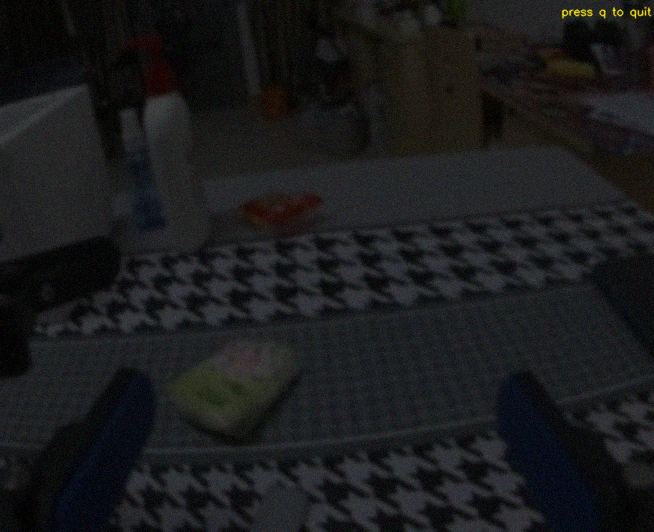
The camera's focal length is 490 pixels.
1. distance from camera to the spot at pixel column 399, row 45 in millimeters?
1718 mm
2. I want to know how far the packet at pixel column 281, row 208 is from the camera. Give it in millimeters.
453 mm
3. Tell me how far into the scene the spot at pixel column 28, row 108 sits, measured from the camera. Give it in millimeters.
414 mm
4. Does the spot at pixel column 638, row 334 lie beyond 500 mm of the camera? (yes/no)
no
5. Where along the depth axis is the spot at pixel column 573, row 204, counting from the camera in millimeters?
467 mm
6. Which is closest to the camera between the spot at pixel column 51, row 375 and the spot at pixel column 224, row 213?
the spot at pixel column 51, row 375
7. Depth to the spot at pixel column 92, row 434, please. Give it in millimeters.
87 mm
